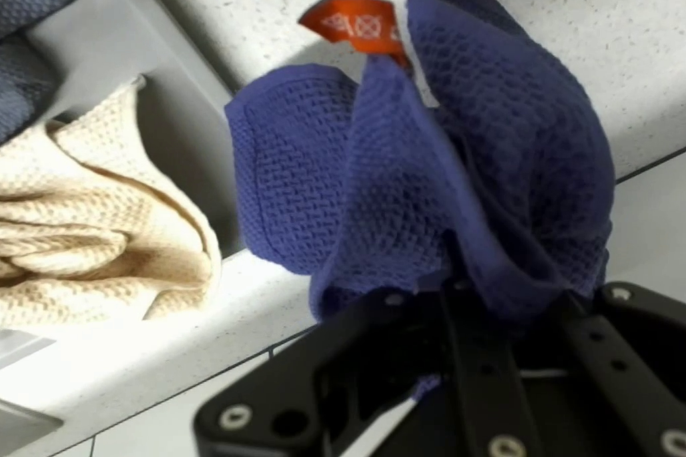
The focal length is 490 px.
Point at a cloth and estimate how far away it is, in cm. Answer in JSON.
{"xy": [85, 245], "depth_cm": 28.7}
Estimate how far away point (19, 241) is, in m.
0.265
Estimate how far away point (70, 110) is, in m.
0.246
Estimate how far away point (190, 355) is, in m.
0.421
